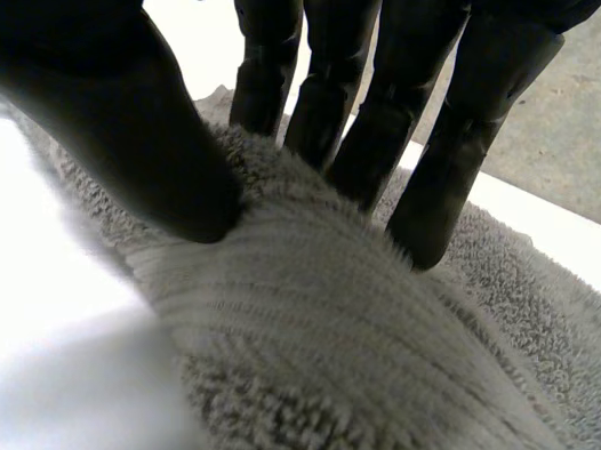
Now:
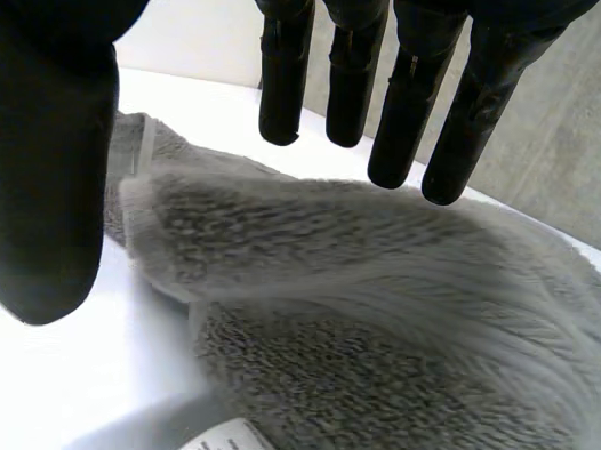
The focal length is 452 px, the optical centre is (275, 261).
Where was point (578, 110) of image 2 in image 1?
out of view
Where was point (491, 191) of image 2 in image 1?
out of view
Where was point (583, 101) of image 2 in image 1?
out of view
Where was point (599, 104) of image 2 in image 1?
out of view
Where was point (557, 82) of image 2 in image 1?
out of view
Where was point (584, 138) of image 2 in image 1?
out of view
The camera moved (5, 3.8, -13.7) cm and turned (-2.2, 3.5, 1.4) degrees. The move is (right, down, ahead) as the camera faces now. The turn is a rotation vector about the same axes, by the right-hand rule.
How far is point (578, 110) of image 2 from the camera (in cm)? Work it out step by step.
In image 1: out of view, so can't triangulate
Depth by eye ≈ 57.7 cm
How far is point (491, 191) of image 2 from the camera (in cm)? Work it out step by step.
In image 1: out of view, so can't triangulate
Depth by eye ≈ 66.7 cm
